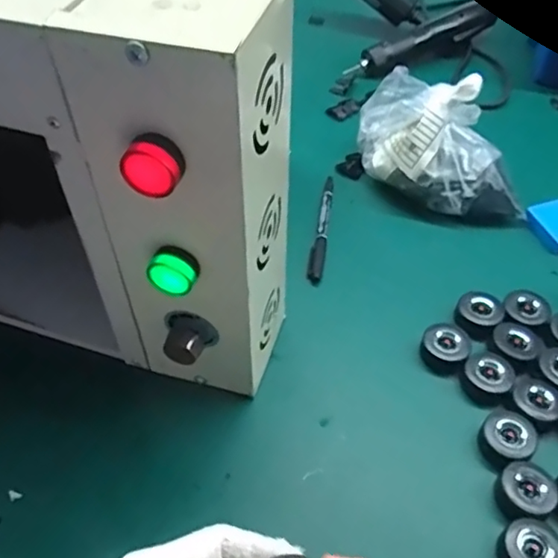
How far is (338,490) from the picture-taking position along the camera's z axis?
39.6cm

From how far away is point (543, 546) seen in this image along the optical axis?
0.359m

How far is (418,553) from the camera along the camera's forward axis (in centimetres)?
37.1

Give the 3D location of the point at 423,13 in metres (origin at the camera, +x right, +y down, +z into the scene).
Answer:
(0.203, -0.373, 0.817)

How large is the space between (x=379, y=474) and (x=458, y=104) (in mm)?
345

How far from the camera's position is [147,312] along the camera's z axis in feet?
1.334

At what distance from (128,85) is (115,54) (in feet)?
0.047

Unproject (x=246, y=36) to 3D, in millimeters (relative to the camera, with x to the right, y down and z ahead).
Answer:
(-13, -100, 239)

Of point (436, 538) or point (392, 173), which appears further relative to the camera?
point (392, 173)

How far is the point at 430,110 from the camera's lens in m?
0.537

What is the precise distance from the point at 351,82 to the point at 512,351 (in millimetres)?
403

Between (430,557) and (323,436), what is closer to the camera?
(430,557)

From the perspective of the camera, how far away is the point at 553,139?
0.647 meters

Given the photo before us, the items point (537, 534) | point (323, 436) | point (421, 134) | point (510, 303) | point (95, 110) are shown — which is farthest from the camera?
point (421, 134)

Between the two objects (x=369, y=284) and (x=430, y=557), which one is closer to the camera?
(x=430, y=557)

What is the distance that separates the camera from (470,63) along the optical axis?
754 millimetres

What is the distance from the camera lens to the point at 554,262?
535 mm

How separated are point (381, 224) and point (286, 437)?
0.244 m

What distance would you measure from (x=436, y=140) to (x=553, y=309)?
0.183m

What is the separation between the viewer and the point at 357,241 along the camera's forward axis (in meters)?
0.550

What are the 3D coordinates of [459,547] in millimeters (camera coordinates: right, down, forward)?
(117, 175, 373)

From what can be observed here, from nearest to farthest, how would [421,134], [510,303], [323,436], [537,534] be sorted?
[537,534]
[323,436]
[510,303]
[421,134]

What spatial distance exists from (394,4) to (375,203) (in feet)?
1.075
